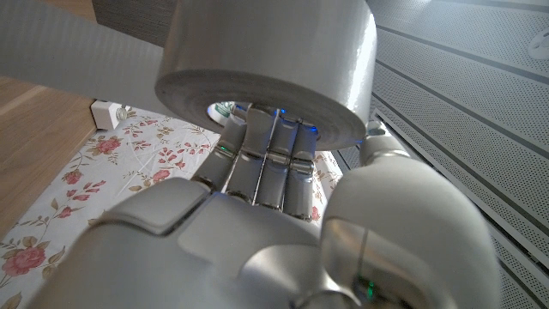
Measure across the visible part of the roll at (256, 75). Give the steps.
Physical size ≈ 9.9 cm
Edge pixels: (159, 75), (372, 75)
Size in pixels = 372 - 159 = 213 px
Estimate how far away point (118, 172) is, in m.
0.499
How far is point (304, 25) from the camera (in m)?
0.070
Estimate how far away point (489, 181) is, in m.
0.859
